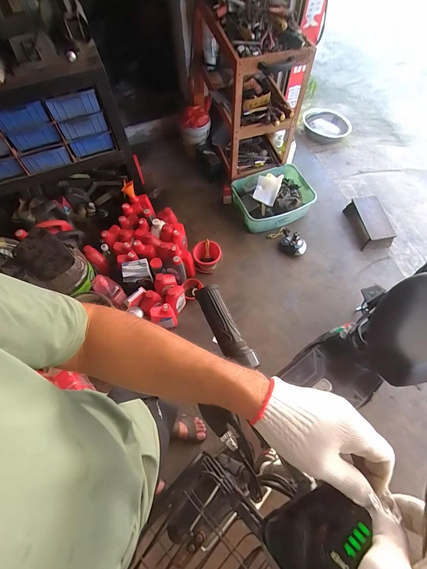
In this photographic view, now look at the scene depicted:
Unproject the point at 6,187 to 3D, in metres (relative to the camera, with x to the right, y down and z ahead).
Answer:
(-0.968, -0.454, 1.307)

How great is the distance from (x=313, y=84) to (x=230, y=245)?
147.6 centimetres

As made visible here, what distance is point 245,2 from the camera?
1.399m

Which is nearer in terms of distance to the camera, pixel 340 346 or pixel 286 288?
pixel 340 346

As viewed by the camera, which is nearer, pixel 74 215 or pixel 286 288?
pixel 286 288

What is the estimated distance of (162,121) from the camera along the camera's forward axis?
1826 mm

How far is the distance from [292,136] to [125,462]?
69.04 inches

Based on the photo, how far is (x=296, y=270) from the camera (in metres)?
1.601

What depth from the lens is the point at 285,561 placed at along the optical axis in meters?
0.295

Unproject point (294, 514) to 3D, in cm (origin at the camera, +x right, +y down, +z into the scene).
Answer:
(9.1, 25.8, 31.2)

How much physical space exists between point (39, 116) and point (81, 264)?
1.960 ft

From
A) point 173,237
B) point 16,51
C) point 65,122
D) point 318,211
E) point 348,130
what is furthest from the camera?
point 348,130

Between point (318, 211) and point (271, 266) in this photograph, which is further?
point (318, 211)

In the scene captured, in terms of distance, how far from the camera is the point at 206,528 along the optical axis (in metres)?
0.682

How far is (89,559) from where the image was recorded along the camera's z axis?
0.879 feet

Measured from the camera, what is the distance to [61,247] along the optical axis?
116.2 cm

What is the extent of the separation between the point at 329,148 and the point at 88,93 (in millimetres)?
1738

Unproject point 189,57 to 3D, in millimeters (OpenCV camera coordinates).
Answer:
(-146, -1402, 1729)

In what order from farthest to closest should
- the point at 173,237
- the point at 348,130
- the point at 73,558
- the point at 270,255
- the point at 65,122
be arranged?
the point at 348,130, the point at 270,255, the point at 173,237, the point at 65,122, the point at 73,558

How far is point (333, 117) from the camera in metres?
2.114

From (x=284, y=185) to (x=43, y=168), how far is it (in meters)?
1.286

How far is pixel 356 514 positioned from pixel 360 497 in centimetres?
5.3

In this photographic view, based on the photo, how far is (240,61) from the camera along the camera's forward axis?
1173 millimetres
